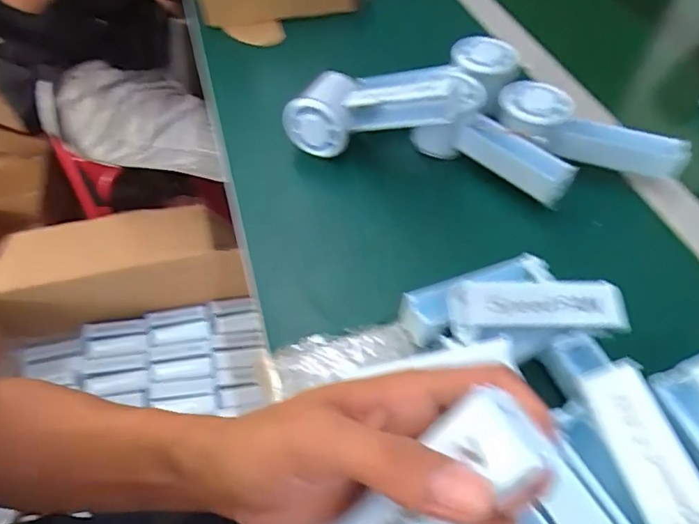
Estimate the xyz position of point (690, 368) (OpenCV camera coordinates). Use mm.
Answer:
(192, 60, 288)

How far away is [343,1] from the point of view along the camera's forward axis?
69.5 centimetres

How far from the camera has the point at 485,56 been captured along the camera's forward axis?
0.50m

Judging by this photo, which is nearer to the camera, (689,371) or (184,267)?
(689,371)

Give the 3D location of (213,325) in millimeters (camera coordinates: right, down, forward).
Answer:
(-234, 110, 848)

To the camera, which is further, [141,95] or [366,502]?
[141,95]

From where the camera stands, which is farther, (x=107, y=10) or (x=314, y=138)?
(x=107, y=10)

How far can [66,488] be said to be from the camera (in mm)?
280

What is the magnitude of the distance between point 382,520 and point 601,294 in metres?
0.21

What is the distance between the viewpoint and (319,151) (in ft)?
1.53

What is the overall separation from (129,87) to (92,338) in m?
0.43

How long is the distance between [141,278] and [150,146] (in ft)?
0.74

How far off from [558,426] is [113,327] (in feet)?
2.54

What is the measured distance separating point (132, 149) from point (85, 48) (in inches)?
6.48

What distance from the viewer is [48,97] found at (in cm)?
77.3

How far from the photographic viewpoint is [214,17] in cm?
74.0

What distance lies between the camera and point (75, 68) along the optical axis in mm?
742

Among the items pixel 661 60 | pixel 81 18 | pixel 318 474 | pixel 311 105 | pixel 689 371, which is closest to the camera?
pixel 318 474

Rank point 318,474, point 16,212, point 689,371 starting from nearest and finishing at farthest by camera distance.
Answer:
point 318,474 → point 689,371 → point 16,212

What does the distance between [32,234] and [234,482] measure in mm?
892

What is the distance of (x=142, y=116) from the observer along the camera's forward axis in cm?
82.6

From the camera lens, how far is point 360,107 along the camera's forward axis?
43.5 cm

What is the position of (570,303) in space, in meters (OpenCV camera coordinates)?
(0.139, 0.026, 0.320)
